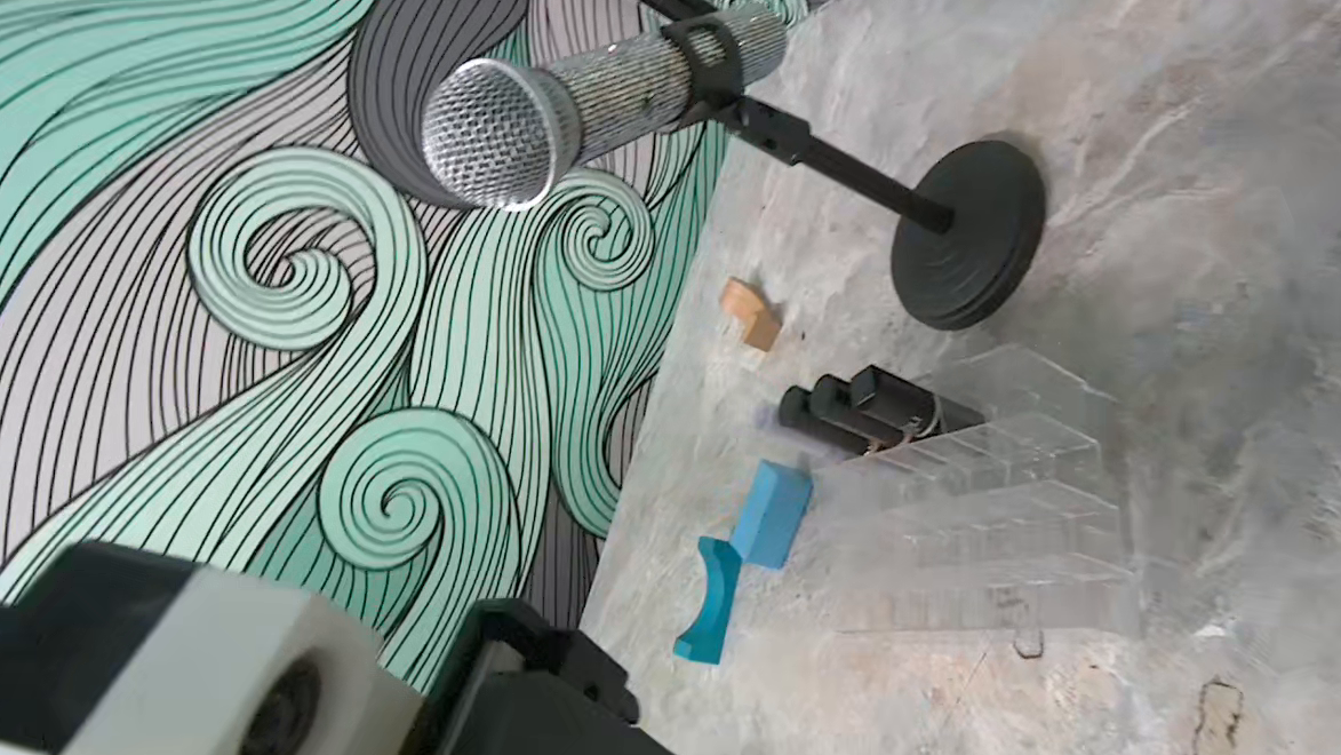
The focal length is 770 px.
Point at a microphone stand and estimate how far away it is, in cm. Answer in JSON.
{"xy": [970, 217], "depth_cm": 42.7}
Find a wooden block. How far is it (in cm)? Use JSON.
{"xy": [741, 303], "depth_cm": 62.8}
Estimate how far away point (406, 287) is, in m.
0.675
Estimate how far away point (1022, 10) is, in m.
0.446
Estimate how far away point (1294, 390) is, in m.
0.281
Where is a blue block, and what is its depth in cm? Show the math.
Pixel: (780, 494)
Edge pixels: (753, 565), (790, 468)
Span in pixels = √((790 - 753)² + (565 - 468)²) = 104 px
Actual span ≈ 6.5 cm
Distance from the camera = focal length · actual span / span in pixels = 770 · 6.5 / 104 = 48.1 cm
